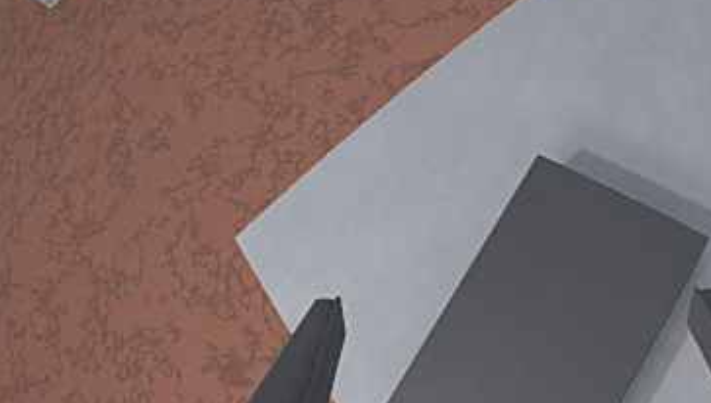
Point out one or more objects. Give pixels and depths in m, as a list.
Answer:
- box (533,355): 0.367 m

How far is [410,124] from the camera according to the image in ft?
1.72

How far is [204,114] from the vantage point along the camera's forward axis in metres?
1.97

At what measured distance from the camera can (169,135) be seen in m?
2.01

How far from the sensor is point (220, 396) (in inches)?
62.04

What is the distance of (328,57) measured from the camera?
1826mm

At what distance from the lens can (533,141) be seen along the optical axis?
1.542 feet

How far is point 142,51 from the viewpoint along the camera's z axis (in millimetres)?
2271
